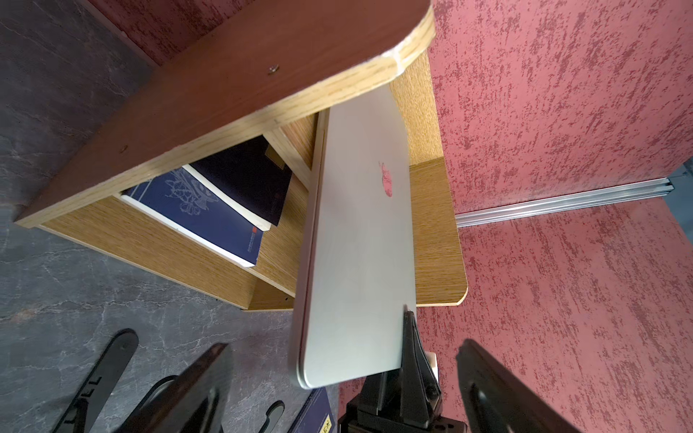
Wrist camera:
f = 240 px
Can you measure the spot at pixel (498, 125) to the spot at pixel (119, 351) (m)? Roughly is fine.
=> 0.71 m
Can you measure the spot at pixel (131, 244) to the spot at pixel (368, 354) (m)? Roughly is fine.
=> 0.33 m
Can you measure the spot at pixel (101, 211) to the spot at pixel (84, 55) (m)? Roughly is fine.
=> 0.20 m
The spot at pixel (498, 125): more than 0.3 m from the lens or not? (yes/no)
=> Yes
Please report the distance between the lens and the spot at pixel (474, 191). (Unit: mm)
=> 720 mm
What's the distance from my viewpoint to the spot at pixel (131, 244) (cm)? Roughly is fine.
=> 31 cm
